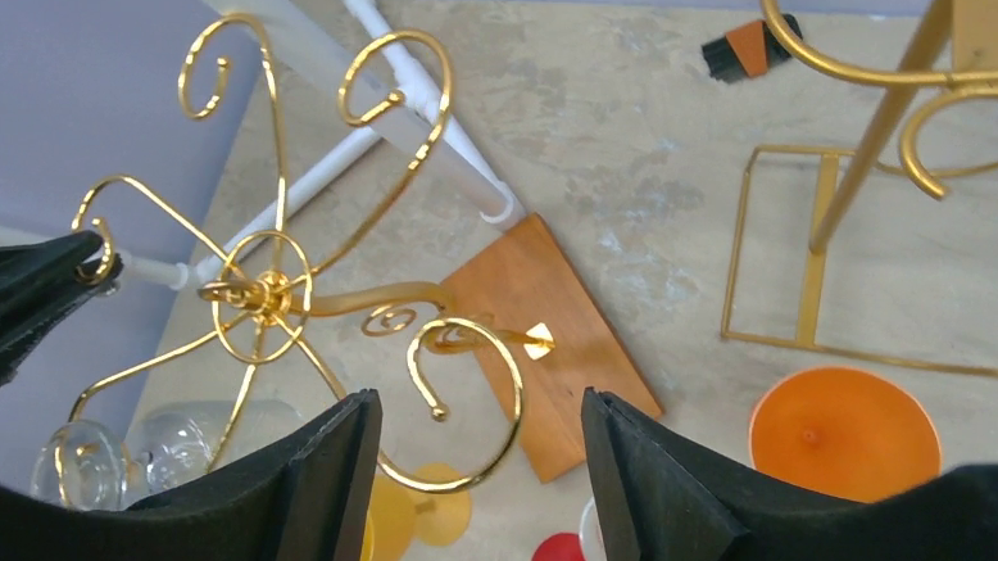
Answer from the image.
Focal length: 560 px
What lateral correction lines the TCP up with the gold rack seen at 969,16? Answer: Close to 12.8 cm right.
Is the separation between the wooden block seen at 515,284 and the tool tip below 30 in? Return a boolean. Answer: true
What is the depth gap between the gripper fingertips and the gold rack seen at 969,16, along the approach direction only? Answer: Approx. 6.8 cm.
